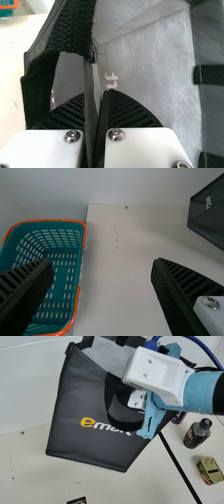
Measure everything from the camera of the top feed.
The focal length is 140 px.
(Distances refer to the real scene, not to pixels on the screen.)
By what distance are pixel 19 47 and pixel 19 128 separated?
31.2 cm

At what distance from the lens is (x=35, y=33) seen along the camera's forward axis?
60.0 centimetres

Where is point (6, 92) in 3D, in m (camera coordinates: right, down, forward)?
(-0.356, 0.031, 0.457)

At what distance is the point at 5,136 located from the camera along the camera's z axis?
16.16 inches

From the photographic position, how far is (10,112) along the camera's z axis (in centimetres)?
44.1

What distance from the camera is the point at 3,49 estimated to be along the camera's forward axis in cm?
50.7

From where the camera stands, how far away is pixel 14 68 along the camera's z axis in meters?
0.499

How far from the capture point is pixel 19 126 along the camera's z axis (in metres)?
0.436

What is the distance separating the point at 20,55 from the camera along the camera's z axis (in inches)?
20.87

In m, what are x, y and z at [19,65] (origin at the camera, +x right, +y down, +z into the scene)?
(-0.349, -0.068, 0.513)

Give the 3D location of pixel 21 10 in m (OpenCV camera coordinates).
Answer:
(-0.407, -0.328, 0.611)

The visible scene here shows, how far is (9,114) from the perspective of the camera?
43.7 cm

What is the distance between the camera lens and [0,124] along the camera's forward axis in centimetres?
41.5
